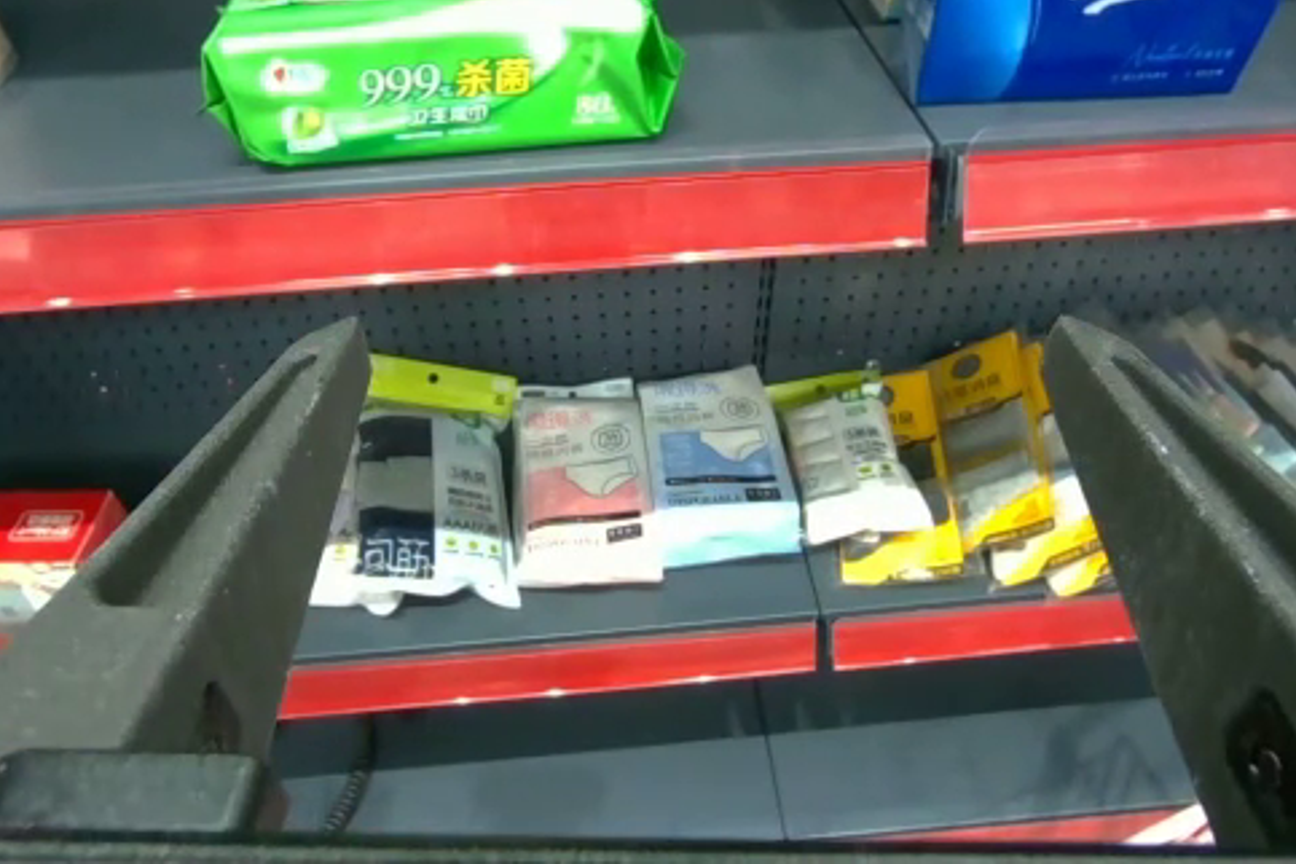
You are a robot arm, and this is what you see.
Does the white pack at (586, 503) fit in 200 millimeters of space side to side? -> yes
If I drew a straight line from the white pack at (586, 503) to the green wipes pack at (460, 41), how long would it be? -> distance from the white pack at (586, 503) to the green wipes pack at (460, 41) is roughly 446 millimeters
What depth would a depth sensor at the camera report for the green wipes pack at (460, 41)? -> The depth of the green wipes pack at (460, 41) is 366 millimeters.
